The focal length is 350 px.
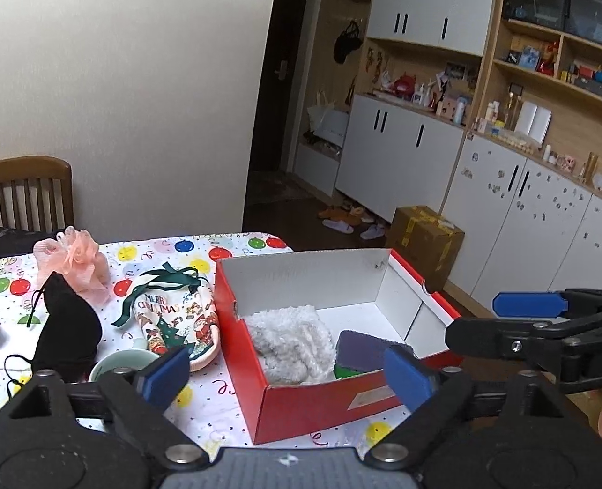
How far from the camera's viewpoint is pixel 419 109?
7.056 feet

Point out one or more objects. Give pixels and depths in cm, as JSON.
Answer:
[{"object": "bench", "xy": [207, 399], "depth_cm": 37.1}, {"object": "purple sponge", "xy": [361, 350], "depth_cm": 44.6}, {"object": "black mask", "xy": [66, 329], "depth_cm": 32.5}, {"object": "red box", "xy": [315, 404], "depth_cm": 31.3}, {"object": "white fluffy cloth", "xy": [291, 343], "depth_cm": 43.1}]

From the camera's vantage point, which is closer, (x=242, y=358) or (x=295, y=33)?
(x=242, y=358)

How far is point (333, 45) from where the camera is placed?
9.277 ft

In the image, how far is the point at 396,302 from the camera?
0.54m

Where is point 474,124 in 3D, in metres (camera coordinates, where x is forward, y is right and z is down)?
(1.786, 1.013, -0.708)

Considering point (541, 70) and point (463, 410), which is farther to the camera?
point (541, 70)

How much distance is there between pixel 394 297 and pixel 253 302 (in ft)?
0.74

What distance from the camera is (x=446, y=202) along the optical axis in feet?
6.57

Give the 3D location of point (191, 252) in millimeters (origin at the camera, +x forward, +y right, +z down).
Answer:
(630, -203, 14)

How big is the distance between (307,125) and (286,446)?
120.86 inches

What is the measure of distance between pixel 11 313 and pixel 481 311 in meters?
2.12

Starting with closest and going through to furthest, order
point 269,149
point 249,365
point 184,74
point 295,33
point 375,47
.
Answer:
point 249,365 < point 184,74 < point 375,47 < point 295,33 < point 269,149

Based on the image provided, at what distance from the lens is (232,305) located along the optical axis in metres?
0.37

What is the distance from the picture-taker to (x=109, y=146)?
3.560 feet

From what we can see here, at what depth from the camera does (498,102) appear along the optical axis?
5.762 feet

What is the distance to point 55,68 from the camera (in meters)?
0.83

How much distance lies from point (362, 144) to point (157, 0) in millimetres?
1858
